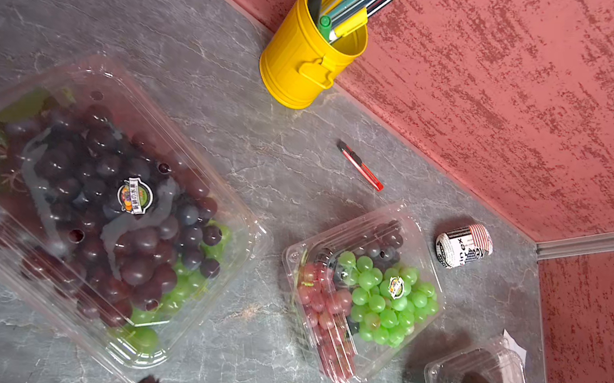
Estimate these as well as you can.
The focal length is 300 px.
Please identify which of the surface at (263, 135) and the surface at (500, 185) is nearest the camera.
The surface at (263, 135).

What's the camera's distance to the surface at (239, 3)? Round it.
Roughly 0.44 m.

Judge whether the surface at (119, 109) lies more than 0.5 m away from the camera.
No.

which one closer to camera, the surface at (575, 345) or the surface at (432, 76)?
The surface at (432, 76).

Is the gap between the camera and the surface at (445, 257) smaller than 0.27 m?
No.

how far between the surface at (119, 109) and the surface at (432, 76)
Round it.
Roughly 0.42 m.

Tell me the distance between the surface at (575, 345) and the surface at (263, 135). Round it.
Roughly 0.86 m.

